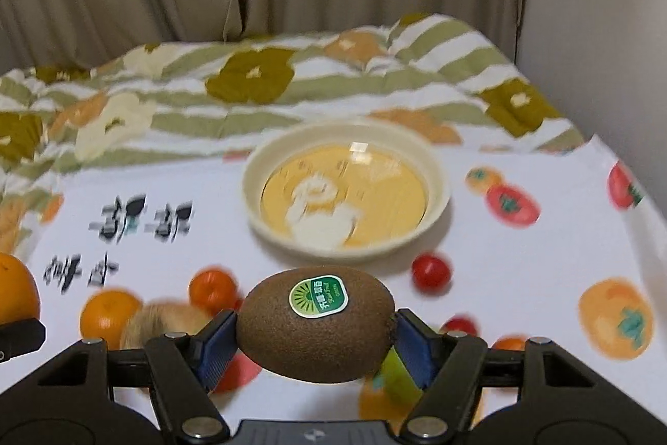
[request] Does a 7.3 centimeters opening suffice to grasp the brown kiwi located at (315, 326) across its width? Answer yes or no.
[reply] Yes.
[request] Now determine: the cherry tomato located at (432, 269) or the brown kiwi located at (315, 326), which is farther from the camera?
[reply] The cherry tomato.
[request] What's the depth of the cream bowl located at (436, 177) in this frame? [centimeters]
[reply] 35.2 centimeters.
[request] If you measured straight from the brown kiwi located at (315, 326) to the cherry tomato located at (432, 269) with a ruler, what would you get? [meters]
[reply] 0.186 meters.
